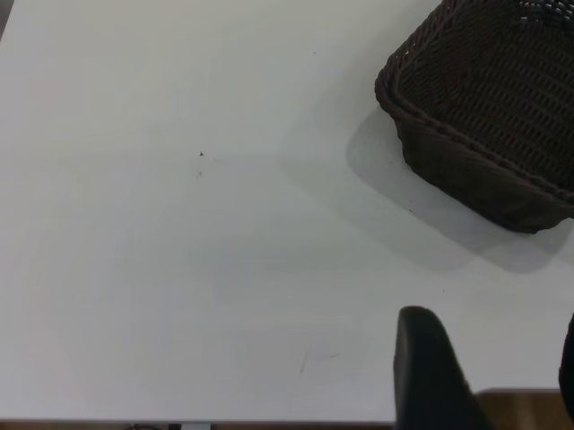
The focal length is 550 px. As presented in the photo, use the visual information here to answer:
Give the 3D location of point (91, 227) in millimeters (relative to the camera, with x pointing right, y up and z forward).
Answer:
(-170, -5, 467)

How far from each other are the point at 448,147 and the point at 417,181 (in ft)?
0.313

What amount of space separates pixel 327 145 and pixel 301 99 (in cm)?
5.7

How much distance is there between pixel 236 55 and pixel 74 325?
297mm

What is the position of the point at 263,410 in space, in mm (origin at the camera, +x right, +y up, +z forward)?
(-22, -140, 407)

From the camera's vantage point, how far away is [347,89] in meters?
0.537

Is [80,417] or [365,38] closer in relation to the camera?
[80,417]

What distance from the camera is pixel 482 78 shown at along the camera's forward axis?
52.1 centimetres

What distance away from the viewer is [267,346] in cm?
42.7

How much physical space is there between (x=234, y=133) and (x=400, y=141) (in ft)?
0.507

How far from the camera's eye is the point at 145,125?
0.513 meters

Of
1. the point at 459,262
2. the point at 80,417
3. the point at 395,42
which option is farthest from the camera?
the point at 395,42

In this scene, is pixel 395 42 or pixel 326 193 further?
pixel 395 42

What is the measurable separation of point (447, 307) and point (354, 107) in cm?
20.8

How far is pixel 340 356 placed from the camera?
0.425m

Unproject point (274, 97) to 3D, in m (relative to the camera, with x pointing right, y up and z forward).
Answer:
(-0.018, 0.120, 0.531)

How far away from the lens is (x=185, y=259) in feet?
1.499

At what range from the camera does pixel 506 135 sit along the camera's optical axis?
0.495 meters

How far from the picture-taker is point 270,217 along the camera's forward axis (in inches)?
18.72

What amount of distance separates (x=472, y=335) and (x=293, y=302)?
142 mm

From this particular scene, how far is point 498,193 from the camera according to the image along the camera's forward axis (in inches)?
16.70

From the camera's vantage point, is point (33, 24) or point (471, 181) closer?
point (471, 181)

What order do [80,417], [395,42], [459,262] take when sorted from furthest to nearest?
[395,42], [459,262], [80,417]
